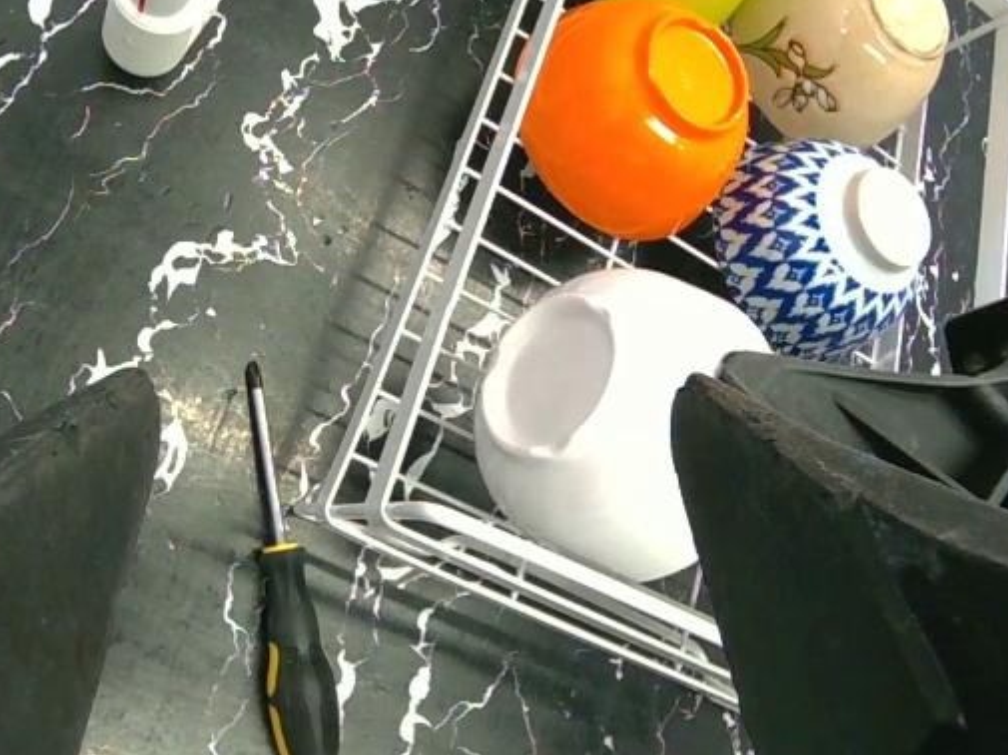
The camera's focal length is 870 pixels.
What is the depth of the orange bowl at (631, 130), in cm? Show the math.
Real size ≈ 9.9 cm
Edge pixels: (597, 227), (679, 6)
Size in the image = √((679 - 597)² + (227 - 6)²) = 236 px
Depth = focal length · real size / size in the image = 870 · 9.9 / 236 = 36.5 cm
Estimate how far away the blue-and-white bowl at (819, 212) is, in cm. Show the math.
Real size ≈ 9.3 cm
Edge pixels: (717, 249), (927, 249)
Size in the image = 927 - 717 = 210 px
Depth = focal length · real size / size in the image = 870 · 9.3 / 210 = 38.5 cm
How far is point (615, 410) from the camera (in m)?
0.27
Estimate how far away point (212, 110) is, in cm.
37.6
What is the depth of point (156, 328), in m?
0.34
